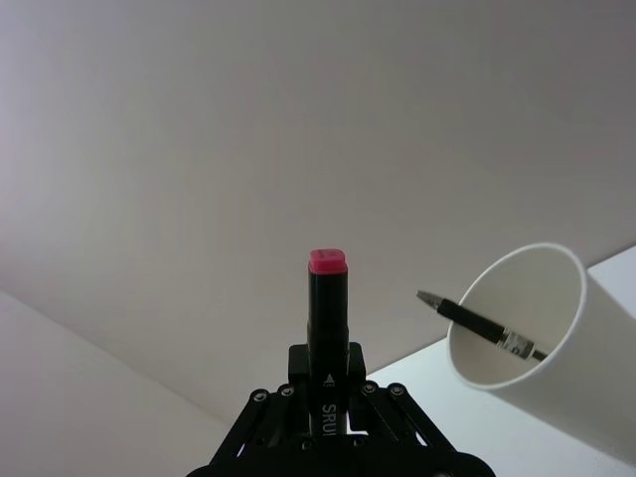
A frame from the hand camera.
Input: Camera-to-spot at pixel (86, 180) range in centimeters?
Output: 46.0 centimetres
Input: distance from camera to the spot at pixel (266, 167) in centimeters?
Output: 36.8 centimetres
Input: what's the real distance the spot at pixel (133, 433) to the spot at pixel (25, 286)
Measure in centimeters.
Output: 34.6 centimetres
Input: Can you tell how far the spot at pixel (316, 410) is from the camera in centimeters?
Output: 14.7 centimetres
